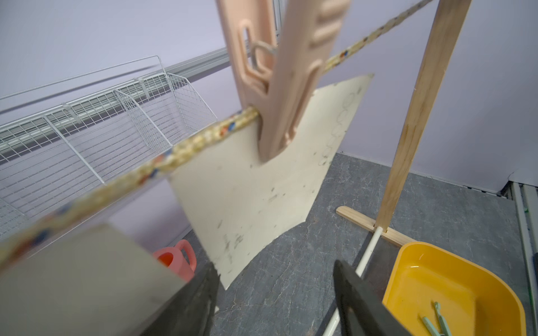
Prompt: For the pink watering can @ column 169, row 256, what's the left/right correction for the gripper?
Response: 21.3 cm to the left.

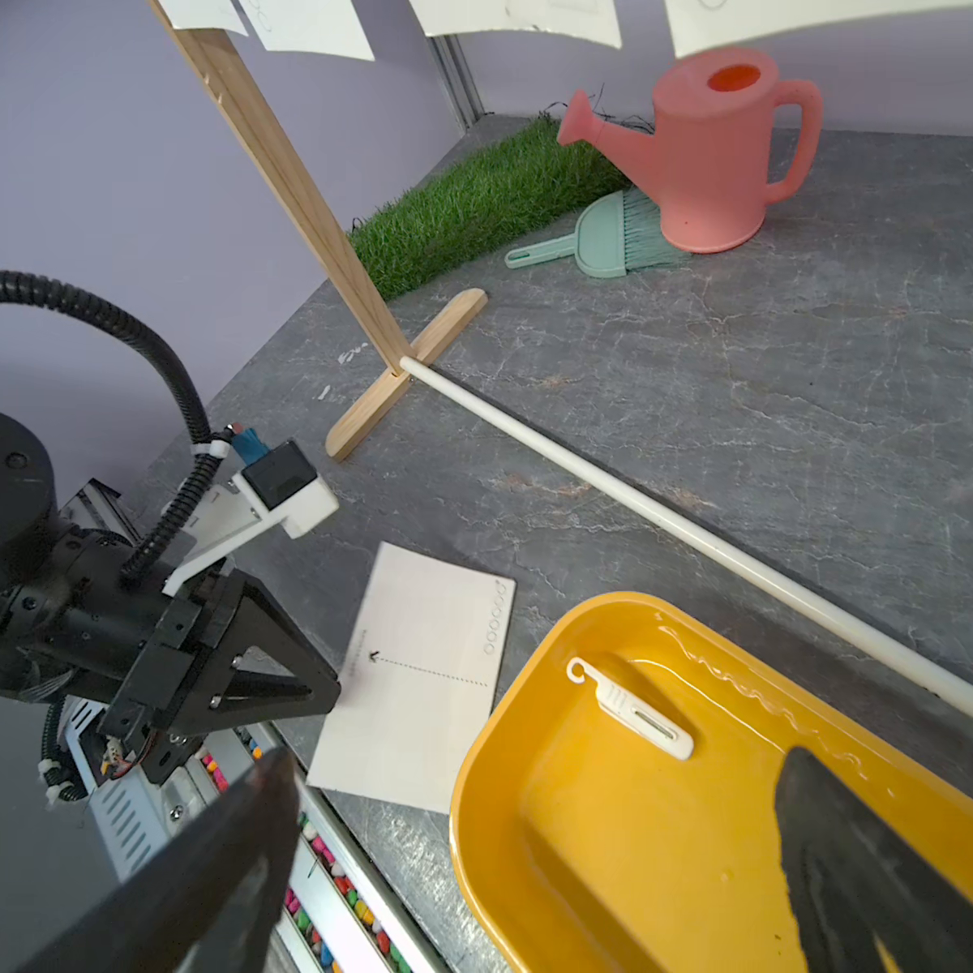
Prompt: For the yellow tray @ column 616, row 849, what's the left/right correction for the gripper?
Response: 4.5 cm to the right.

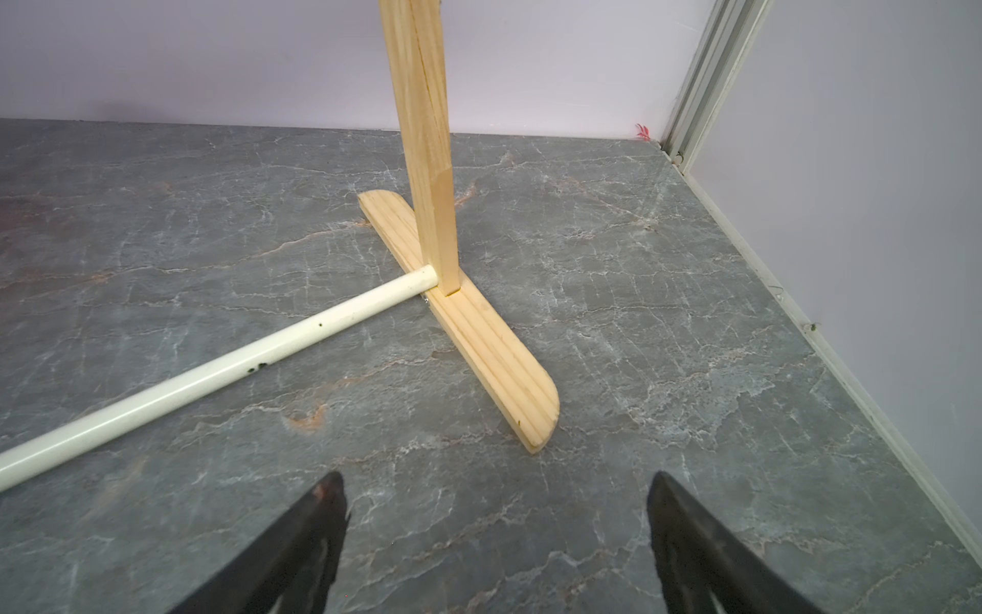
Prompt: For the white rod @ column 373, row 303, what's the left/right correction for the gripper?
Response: 7.4 cm to the left.

